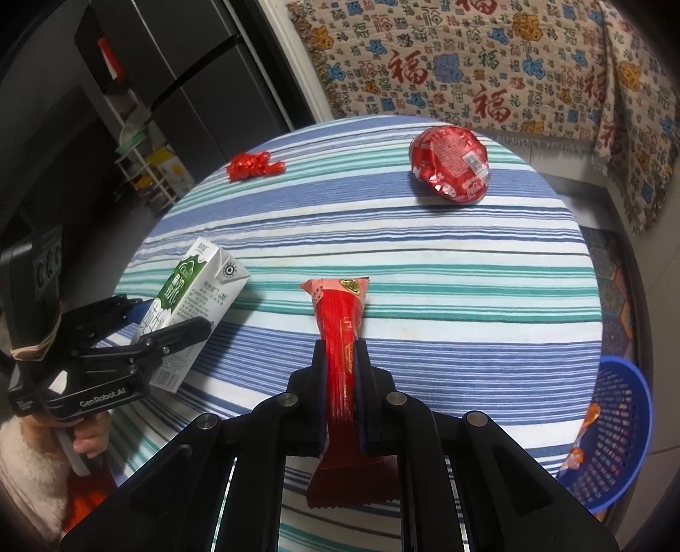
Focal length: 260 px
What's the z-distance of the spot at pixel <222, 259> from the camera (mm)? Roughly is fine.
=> 162mm
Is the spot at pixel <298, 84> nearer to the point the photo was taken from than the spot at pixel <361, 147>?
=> No
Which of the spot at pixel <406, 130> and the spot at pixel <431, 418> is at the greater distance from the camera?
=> The spot at pixel <406, 130>
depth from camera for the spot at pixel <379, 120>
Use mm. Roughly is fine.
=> 385mm
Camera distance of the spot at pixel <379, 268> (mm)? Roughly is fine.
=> 205mm
